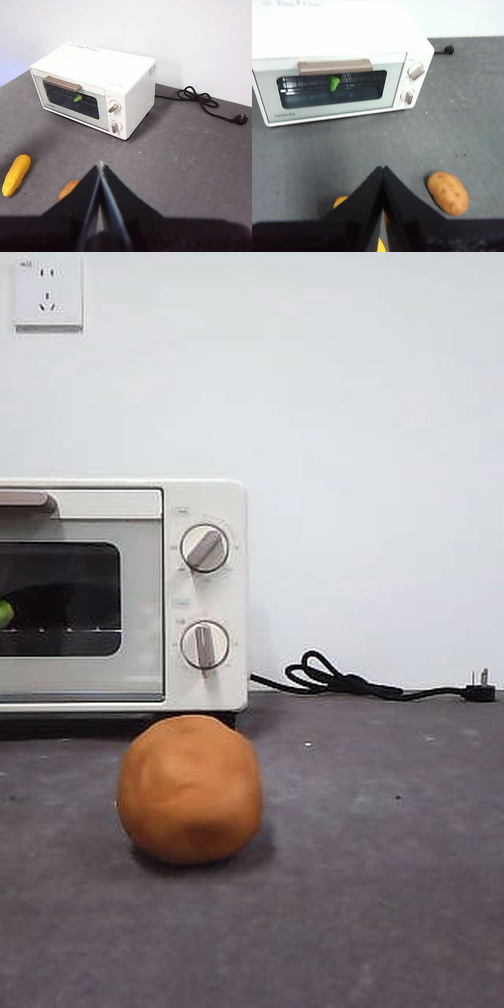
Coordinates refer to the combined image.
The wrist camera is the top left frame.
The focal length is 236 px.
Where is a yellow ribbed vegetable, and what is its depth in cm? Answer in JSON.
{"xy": [17, 175], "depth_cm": 66.1}
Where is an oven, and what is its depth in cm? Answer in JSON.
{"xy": [102, 63], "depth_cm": 73.9}
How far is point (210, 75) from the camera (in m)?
0.837
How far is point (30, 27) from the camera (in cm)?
117.3
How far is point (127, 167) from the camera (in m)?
0.688
